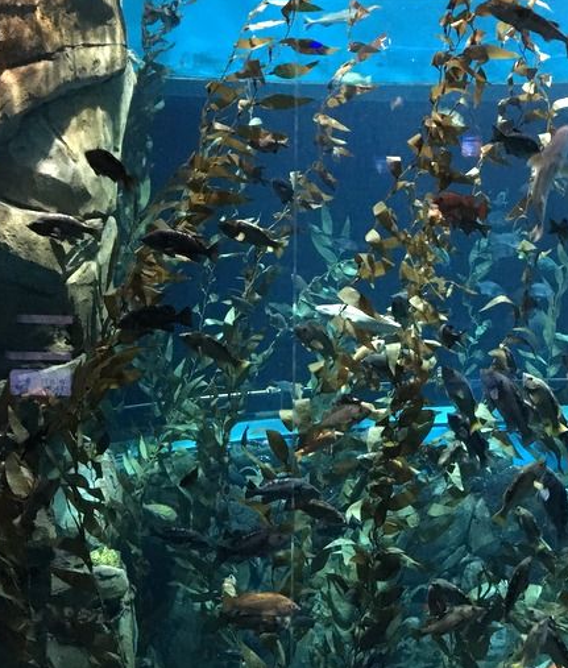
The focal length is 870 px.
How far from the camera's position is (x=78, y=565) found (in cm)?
641

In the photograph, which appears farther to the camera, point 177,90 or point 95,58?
point 177,90

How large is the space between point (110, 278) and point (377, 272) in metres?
1.95

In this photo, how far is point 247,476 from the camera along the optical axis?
992 cm

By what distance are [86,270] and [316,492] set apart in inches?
118

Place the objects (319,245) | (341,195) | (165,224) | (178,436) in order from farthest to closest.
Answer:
(341,195) → (319,245) → (178,436) → (165,224)

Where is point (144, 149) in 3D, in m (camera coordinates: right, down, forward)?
(-1.70, -2.23, 10.69)

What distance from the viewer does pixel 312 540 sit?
6.39 m

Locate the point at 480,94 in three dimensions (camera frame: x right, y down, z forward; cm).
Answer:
(116, -141, 521)

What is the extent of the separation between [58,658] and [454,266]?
1796cm

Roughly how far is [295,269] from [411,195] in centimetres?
1483

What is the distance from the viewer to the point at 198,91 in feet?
63.4

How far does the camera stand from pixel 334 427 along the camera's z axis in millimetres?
5267

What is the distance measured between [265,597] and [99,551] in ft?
8.88

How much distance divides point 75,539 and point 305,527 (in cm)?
173

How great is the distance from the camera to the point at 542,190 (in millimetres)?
5458

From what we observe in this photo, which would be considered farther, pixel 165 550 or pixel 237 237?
pixel 165 550

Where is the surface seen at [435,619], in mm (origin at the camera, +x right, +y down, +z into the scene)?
(927, 1749, 5198)

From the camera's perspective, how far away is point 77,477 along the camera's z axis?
511 centimetres

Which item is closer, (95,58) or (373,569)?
(373,569)

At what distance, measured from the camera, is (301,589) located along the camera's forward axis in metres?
6.58

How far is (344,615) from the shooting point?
673 cm

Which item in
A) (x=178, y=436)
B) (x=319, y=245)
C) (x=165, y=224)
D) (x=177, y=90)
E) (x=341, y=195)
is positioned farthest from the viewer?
(x=341, y=195)
